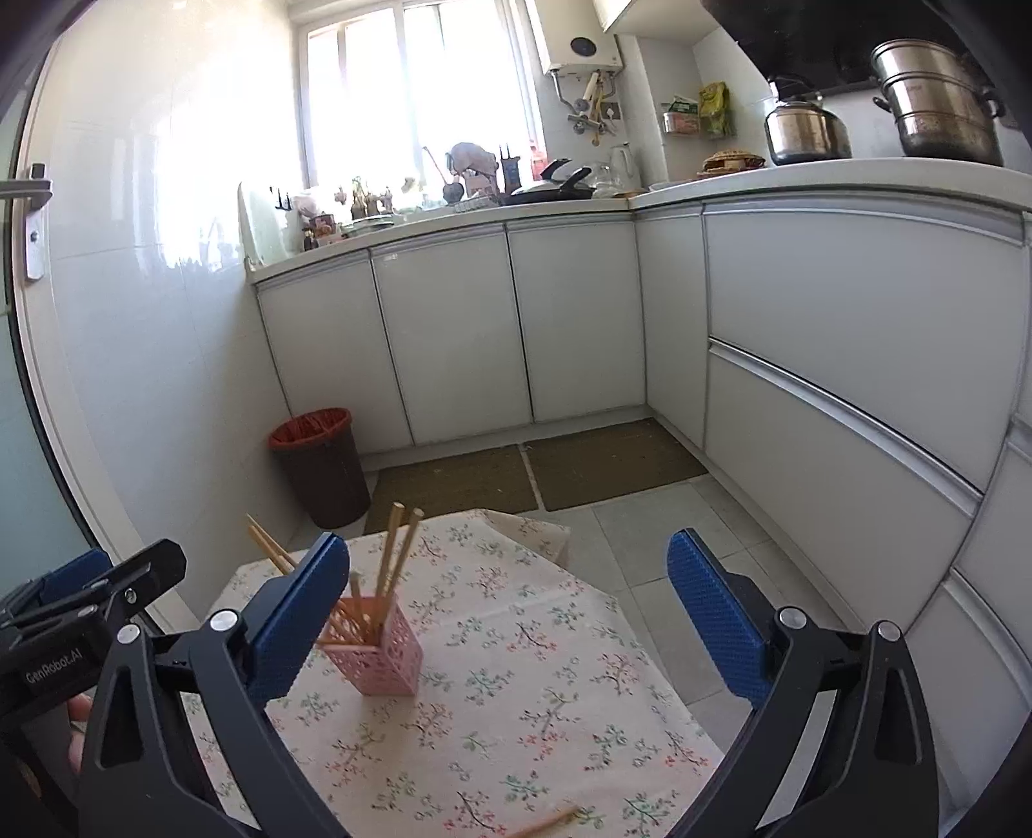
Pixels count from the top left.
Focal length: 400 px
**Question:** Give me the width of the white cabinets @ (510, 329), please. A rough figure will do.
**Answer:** Approx. 40 cm.

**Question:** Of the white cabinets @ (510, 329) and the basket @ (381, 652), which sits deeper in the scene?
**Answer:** The white cabinets.

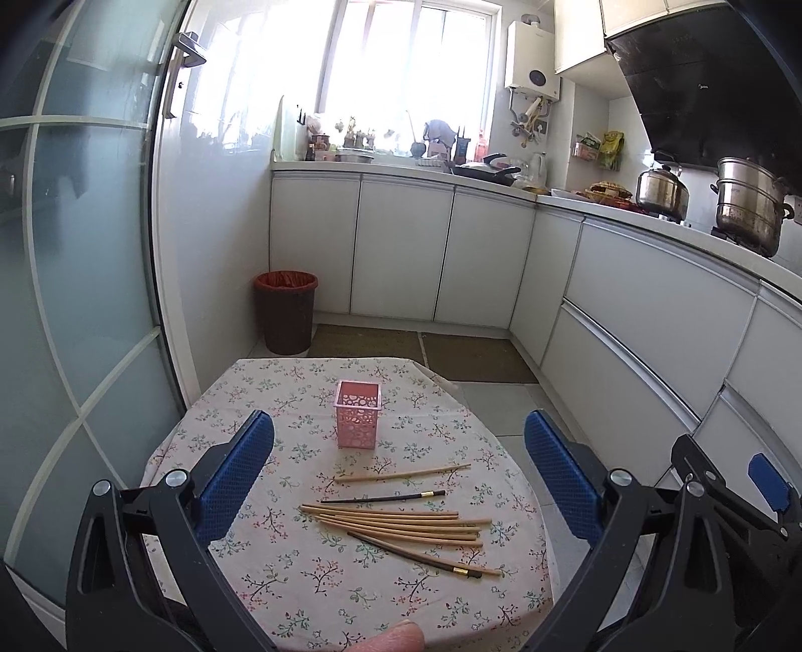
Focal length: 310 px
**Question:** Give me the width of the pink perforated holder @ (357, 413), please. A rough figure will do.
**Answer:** Approx. 7 cm.

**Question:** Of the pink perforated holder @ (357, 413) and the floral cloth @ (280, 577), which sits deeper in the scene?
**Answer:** The pink perforated holder.

